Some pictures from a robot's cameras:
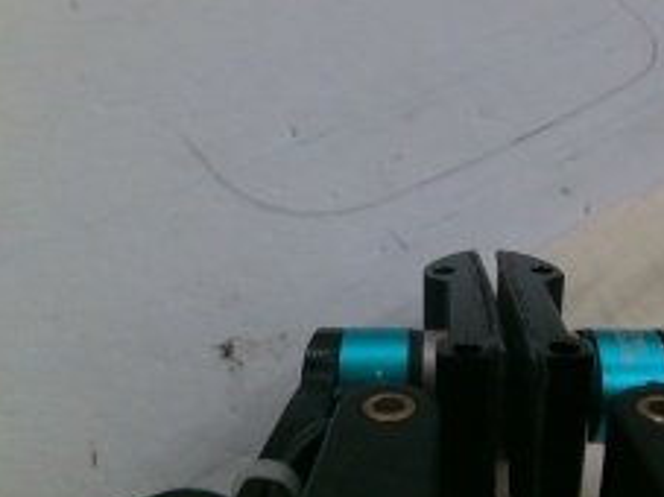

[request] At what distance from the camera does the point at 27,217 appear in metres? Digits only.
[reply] 0.138
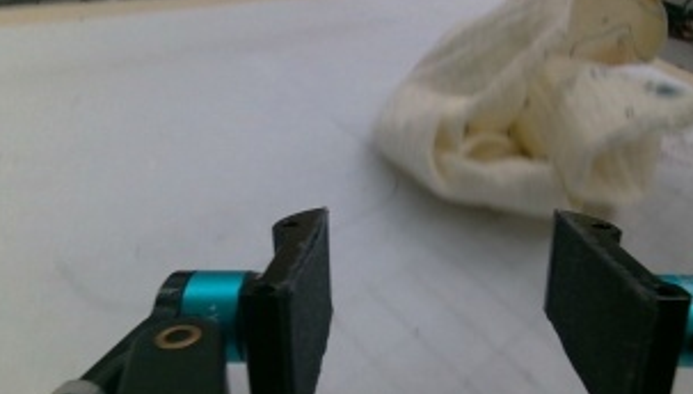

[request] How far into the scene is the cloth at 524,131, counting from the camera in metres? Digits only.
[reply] 0.221
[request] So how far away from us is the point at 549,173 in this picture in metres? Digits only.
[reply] 0.204
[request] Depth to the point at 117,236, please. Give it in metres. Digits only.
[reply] 0.191
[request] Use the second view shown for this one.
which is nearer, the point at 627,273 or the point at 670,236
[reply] point at 627,273
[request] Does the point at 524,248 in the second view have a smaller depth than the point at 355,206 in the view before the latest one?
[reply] No.
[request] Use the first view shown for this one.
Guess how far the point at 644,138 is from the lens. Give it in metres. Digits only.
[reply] 0.162
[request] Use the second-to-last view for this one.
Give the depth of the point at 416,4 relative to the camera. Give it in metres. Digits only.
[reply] 0.193
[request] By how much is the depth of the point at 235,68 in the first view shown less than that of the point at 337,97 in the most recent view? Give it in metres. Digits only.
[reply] 0.128
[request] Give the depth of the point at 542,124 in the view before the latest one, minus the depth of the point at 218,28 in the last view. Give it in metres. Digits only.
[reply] -0.184
